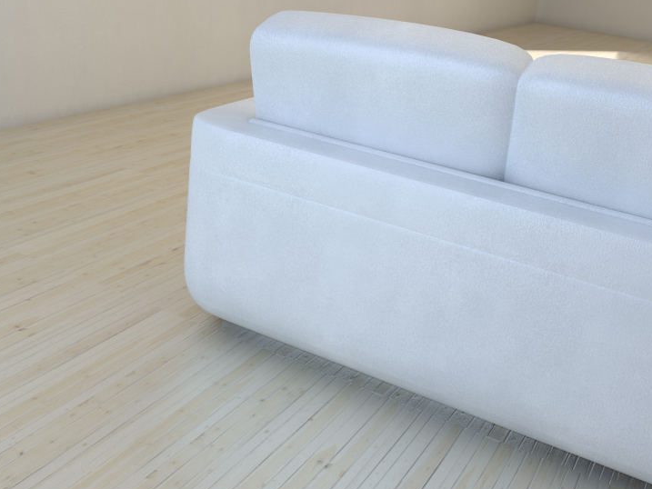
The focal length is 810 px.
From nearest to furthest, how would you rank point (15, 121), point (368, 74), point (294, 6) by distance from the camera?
point (368, 74) < point (15, 121) < point (294, 6)

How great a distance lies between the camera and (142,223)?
282cm

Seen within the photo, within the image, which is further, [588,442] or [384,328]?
[384,328]

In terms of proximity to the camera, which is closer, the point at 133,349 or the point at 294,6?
the point at 133,349

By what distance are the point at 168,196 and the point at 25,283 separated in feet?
2.98

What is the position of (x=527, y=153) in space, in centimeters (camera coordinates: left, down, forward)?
(-42, -19, 171)

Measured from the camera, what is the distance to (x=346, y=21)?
73.1 inches

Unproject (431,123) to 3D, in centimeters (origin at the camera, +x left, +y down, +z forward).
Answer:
(-23, -26, 178)

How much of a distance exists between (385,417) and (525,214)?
0.59 metres

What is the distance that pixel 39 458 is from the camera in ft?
5.21

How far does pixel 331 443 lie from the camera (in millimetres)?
1768

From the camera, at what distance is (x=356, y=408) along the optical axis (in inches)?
75.2

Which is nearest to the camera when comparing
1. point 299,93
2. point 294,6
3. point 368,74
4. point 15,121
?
point 368,74

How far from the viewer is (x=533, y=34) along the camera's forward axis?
9.99 metres

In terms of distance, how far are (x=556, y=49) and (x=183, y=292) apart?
24.7ft

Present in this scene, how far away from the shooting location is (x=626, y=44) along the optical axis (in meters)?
10.2

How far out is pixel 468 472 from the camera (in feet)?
5.70

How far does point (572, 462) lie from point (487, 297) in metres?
0.45

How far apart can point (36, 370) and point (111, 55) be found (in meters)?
2.64

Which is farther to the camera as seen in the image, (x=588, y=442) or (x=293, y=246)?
(x=293, y=246)

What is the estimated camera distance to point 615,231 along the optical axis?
157 centimetres

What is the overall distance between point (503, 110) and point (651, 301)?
0.48m

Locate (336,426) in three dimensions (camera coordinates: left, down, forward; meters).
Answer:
(-0.03, 0.42, 1.83)
